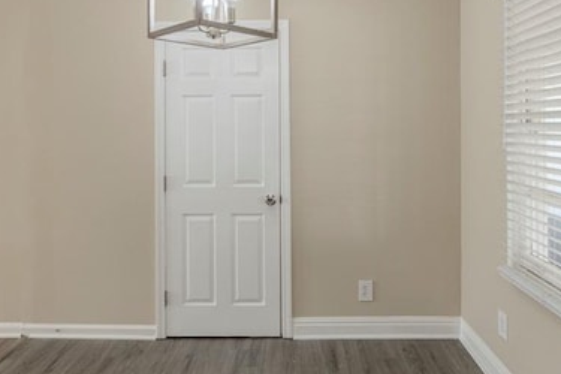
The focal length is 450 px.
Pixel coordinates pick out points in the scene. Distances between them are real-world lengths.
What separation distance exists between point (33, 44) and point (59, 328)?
1967mm

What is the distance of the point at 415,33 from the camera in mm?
2937

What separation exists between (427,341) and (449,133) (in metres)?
1.41

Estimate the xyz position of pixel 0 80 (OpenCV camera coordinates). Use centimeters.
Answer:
(-193, -75, 308)

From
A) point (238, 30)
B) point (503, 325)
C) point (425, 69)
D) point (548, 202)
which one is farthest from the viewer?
point (425, 69)

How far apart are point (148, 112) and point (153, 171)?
403mm

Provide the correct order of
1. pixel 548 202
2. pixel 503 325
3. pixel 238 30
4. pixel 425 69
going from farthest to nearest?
1. pixel 425 69
2. pixel 503 325
3. pixel 548 202
4. pixel 238 30

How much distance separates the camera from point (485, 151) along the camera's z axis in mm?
2613

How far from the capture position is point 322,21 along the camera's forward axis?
9.68 feet

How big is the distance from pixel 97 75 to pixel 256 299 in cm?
189

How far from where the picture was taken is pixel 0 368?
288cm

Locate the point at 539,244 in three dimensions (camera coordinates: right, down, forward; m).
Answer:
(1.22, 0.26, 2.10)

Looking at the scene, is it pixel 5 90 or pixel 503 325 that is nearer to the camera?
pixel 503 325

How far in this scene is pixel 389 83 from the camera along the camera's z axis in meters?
2.98

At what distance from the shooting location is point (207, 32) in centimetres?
150

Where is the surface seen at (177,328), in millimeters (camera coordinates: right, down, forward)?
(-702, 953, 3189)

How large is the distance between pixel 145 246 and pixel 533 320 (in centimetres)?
236

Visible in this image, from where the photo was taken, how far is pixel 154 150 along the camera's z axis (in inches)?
121

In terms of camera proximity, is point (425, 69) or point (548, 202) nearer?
point (548, 202)

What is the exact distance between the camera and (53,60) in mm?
3045

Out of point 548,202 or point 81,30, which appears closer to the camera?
point 548,202

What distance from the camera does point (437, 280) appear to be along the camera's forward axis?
10.2ft

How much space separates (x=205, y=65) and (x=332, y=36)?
898 millimetres
